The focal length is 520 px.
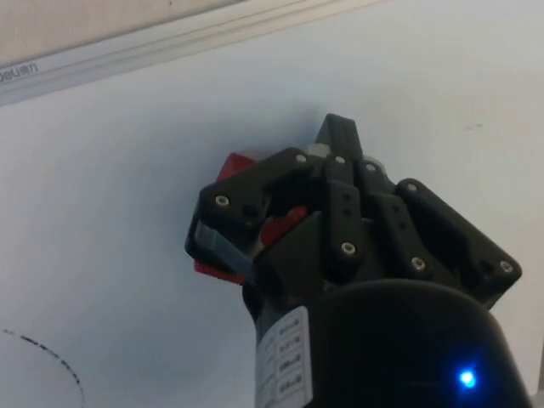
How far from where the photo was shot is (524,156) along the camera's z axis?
0.306m

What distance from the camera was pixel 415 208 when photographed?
0.615ft

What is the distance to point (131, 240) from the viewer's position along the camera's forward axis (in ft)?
1.025

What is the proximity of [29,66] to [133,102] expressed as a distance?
5.0 centimetres

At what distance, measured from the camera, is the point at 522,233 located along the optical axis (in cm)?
34.0

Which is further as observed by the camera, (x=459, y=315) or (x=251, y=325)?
(x=251, y=325)

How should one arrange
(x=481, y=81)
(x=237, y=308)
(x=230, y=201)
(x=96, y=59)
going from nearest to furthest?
(x=230, y=201) → (x=96, y=59) → (x=481, y=81) → (x=237, y=308)

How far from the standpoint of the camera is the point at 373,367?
0.101 meters

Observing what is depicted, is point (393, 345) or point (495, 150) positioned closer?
point (393, 345)

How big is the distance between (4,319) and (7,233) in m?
0.071

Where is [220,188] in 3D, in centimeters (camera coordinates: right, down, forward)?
(-1.7, -0.8, 16.4)

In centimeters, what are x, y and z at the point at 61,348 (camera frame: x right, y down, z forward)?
(-14.6, 9.4, 36.0)

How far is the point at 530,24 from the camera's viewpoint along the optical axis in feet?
0.852

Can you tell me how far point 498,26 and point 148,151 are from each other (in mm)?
190

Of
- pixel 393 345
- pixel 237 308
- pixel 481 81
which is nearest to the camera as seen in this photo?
pixel 393 345

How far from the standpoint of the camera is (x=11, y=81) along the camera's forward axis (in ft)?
0.828

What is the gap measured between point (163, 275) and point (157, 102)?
0.118 metres

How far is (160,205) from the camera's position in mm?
300

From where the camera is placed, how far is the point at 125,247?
0.315 meters

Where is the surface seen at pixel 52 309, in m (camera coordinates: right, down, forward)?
(-0.144, 0.063, 0.339)

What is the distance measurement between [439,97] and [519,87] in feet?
0.143

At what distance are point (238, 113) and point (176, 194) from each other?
61 millimetres

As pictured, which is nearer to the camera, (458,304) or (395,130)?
(458,304)
